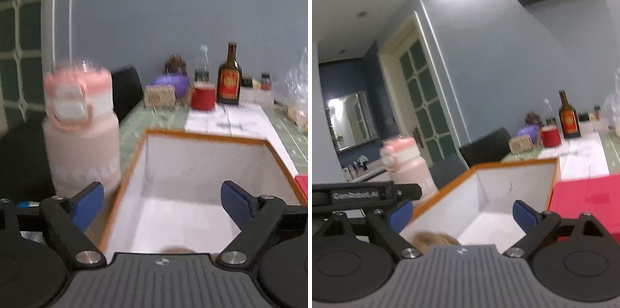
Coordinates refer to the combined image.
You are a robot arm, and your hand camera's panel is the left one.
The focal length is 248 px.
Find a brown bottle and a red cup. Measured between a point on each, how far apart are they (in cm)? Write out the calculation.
Brown bottle: at (229, 78), depth ≈ 92.1 cm
Red cup: at (201, 99), depth ≈ 85.3 cm
Offset in the image plane ≈ 15.0 cm
Depth offset = 92.1 − 85.3 = 6.8 cm
Total distance = √(offset in the image plane² + depth offset²) = √(15.0² + 6.8²) = 16.5 cm
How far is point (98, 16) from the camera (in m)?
1.083
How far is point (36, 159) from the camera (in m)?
0.395
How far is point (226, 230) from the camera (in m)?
0.346
